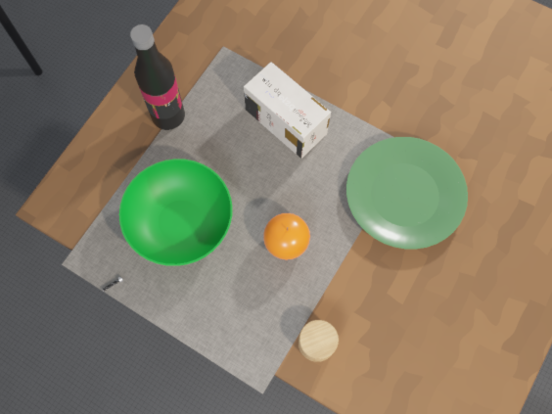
range to the bottle at (157,81): 92cm
the box at (286,110) depth: 98cm
the plate at (407,193) depth estimate: 101cm
straight-line distance the plate at (407,193) to point (163,166): 41cm
the cylinder at (318,341) → the bottle at (157,81) length: 46cm
camera depth of point (304,135): 97cm
depth at the cylinder at (318,341): 89cm
spatial distance the box at (286,110) to point (392,220): 25cm
